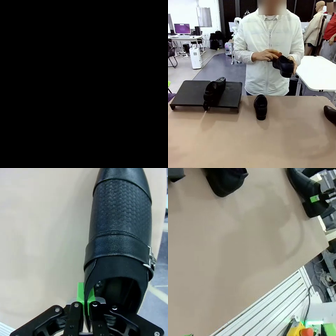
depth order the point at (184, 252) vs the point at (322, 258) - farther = the point at (322, 258)
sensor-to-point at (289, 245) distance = 791 millimetres
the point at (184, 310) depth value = 454 millimetres
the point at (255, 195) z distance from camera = 742 millimetres
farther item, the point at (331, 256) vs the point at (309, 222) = the point at (331, 256)
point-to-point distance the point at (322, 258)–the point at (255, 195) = 2173 millimetres
